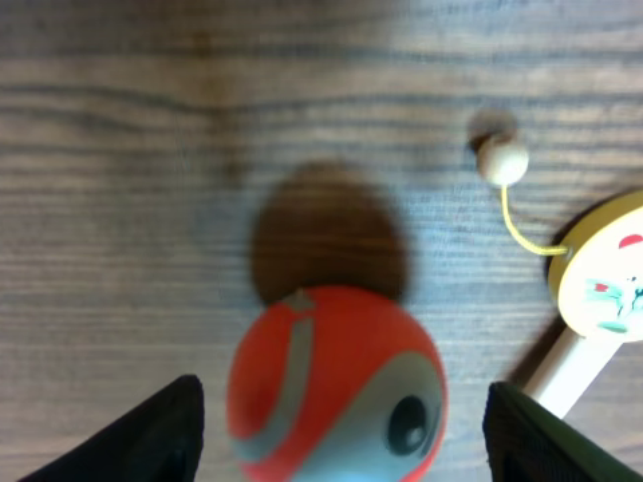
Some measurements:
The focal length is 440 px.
What depth does the camera see the point at x=631, y=415 at?
6.8in

Relative to the camera, is the point at x=162, y=170 farther off than the point at x=560, y=437? Answer yes or no.
yes

Estimate the distance between the camera and the point at x=154, y=74.
3.8in

